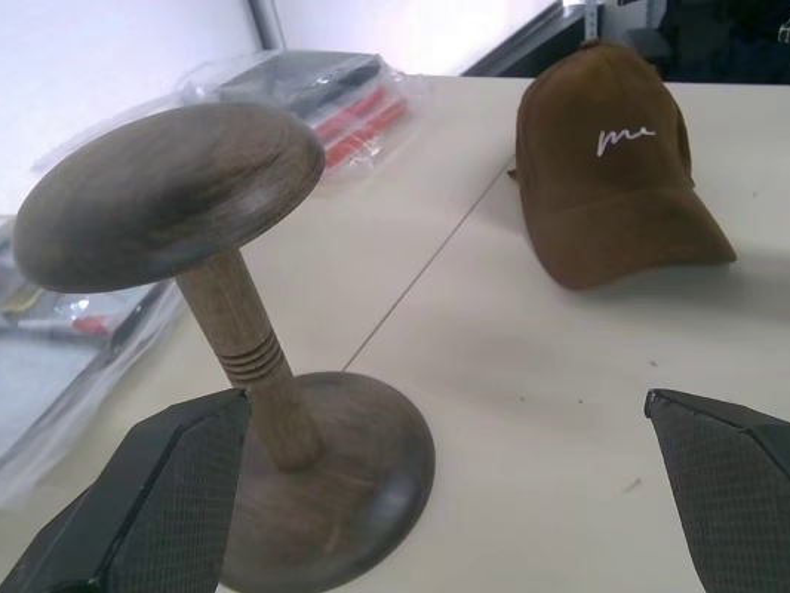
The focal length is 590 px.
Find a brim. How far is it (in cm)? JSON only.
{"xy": [590, 245], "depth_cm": 41.1}
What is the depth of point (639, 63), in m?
0.449
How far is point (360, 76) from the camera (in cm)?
64.5
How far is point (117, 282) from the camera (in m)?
0.176
